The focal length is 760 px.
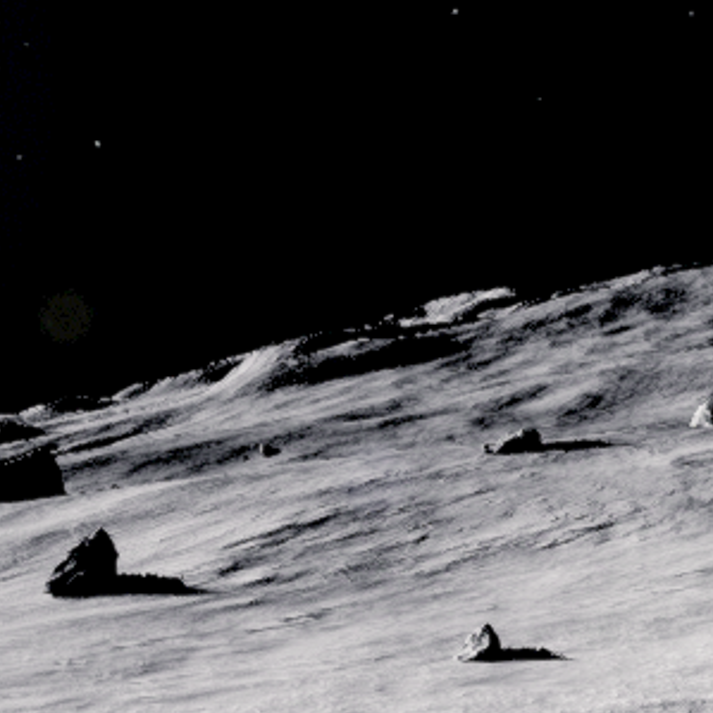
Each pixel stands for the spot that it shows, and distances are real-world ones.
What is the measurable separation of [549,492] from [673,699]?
79.0 feet

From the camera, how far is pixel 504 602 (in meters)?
16.9

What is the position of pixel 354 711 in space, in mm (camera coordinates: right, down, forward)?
(-87, 4068, 8612)

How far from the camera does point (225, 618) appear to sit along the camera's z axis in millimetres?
18217

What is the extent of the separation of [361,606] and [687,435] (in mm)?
31829

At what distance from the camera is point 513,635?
13484 mm

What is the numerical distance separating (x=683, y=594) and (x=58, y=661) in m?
12.0

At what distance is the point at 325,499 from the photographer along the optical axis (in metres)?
40.0

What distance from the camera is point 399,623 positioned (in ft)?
51.4

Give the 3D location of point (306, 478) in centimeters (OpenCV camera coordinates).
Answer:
(-380, 869, 5233)

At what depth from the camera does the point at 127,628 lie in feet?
59.5

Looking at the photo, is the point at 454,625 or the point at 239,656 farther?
the point at 454,625

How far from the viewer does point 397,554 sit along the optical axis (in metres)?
25.1

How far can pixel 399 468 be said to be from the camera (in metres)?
48.9

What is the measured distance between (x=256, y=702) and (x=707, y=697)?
494cm

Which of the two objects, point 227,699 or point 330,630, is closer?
point 227,699

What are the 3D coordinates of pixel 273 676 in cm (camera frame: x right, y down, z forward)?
(-135, 501, 1155)

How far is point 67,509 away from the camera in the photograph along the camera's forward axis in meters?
63.8

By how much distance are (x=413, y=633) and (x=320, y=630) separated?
2240 mm

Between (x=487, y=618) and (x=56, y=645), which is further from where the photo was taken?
(x=56, y=645)

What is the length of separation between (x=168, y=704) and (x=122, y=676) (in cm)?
329

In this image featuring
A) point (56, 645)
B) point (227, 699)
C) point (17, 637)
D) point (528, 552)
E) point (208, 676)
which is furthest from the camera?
point (528, 552)

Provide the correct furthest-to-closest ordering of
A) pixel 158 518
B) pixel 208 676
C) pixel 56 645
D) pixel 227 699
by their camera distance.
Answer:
pixel 158 518 → pixel 56 645 → pixel 208 676 → pixel 227 699
